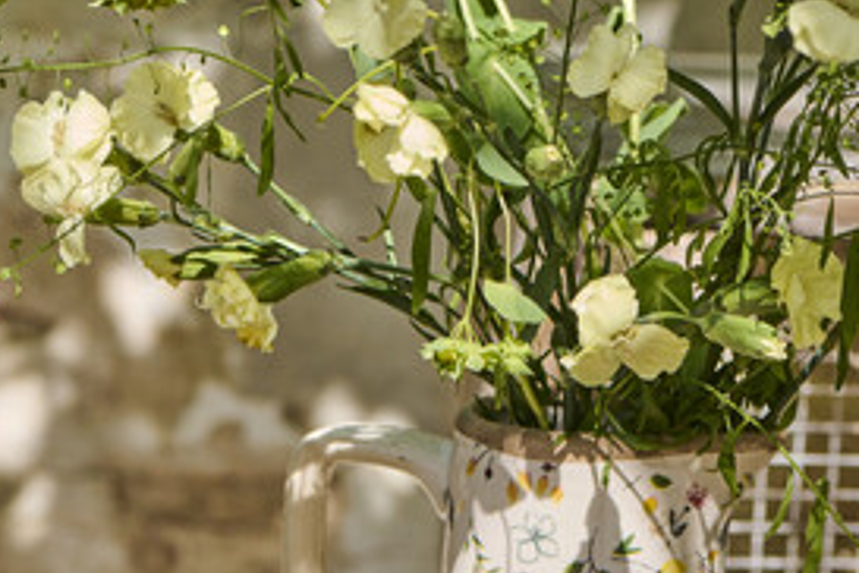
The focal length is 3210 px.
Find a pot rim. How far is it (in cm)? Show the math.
Location: (599, 445)
Edges: (457, 432), (772, 454)
Apparent size = √((772 − 457)² + (454 − 432)²) = 316 px
Physical size ≈ 12.1 cm
Depth = focal length × physical size ÷ apparent size = 3210 × 12.1 ÷ 316 = 122.9 cm
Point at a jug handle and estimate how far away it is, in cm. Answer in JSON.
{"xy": [316, 505], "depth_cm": 131.6}
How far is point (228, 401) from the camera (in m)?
1.470
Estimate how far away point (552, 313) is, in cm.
120.5
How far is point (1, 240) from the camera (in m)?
1.435
